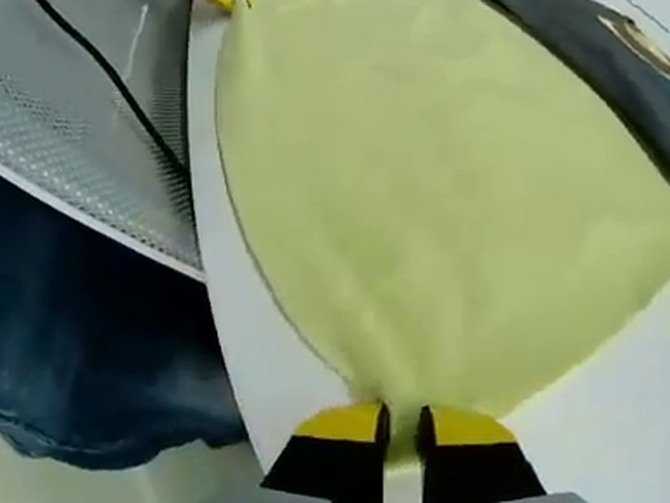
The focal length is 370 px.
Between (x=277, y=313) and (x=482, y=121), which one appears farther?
(x=482, y=121)

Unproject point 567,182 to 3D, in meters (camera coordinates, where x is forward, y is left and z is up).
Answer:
(0.153, -0.115, 0.034)

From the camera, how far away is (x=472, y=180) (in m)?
0.157

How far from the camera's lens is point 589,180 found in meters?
0.153

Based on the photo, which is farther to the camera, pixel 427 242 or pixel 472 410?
pixel 427 242

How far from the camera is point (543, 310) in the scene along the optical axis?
0.126 meters

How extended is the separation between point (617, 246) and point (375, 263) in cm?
11.6

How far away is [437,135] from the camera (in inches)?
6.71

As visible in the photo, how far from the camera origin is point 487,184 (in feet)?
0.509

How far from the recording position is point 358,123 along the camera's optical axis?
177mm

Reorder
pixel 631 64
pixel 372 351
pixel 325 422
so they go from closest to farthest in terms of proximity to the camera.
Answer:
pixel 325 422 → pixel 372 351 → pixel 631 64

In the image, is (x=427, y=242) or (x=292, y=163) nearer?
(x=427, y=242)

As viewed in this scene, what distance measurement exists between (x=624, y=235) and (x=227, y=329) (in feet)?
0.605

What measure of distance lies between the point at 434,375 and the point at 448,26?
238 mm

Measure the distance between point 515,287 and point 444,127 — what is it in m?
0.091

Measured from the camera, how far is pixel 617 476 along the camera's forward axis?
0.298 ft

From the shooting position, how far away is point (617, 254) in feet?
0.435

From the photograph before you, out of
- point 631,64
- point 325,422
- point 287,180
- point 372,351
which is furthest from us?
point 631,64

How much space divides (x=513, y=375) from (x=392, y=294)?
0.055 meters

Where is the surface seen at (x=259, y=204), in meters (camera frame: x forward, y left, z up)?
(0.158, 0.033, 0.020)

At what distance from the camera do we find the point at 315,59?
207mm

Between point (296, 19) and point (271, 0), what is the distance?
0.051 metres

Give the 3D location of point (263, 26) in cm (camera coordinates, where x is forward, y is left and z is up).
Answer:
(23.4, 6.1, 16.6)
